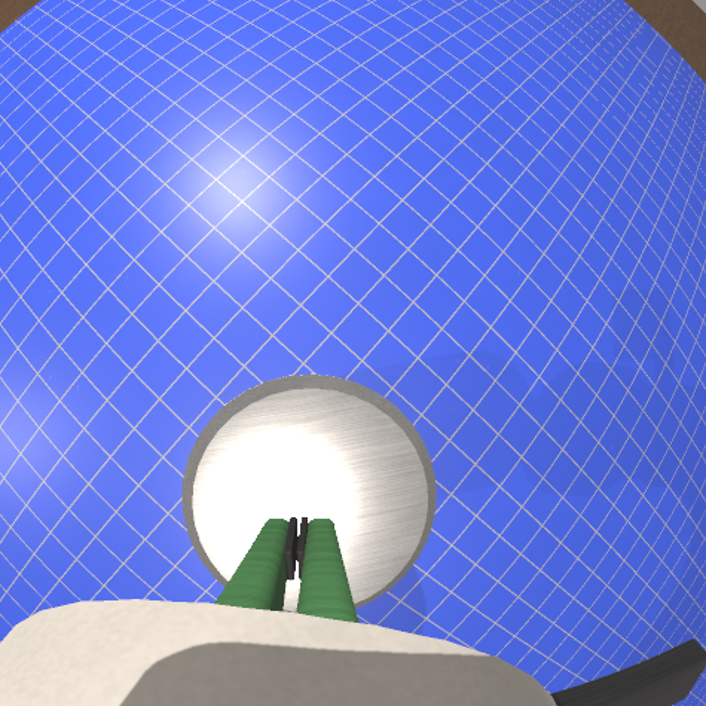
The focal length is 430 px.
Is it more than 5in from the camera to the spot at pixel x=214, y=269? Answer yes or no.
yes
What's the depth of the spot at pixel x=672, y=125 in this frame?
11.9in
Where along the depth axis is the can at pixel x=312, y=474, counting from the camera?
4.4in
Can you measure the can at pixel x=312, y=474 to the spot at pixel x=694, y=396?
12.9in
Give the depth of the spot at pixel x=98, y=116 relative to the camera.
8.6in
Could you estimate how far the spot at pixel x=519, y=348 is from the camera?
9.7in
